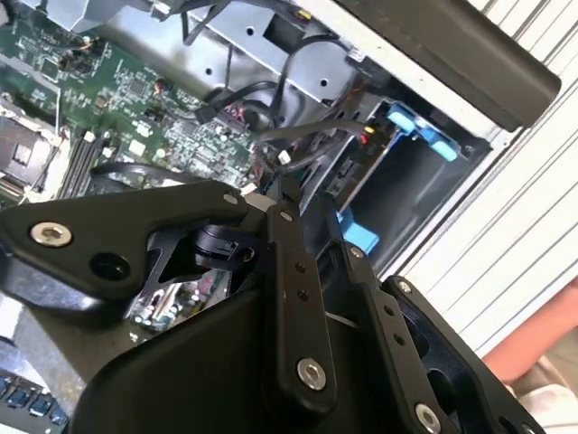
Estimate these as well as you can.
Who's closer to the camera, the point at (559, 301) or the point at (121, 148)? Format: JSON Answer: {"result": "point at (121, 148)"}
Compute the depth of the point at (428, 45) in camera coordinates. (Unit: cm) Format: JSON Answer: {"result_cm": 17.9}
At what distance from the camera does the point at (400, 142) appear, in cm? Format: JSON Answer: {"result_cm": 33.2}
